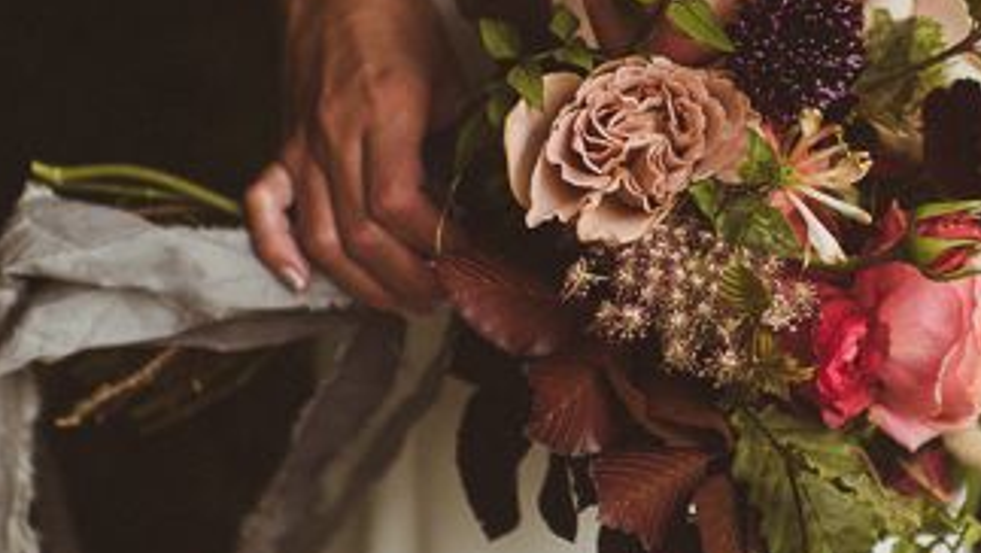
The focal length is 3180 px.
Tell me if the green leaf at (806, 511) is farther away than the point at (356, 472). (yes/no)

no

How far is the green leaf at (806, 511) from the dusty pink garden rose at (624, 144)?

13.3cm

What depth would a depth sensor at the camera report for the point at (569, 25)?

104.6cm

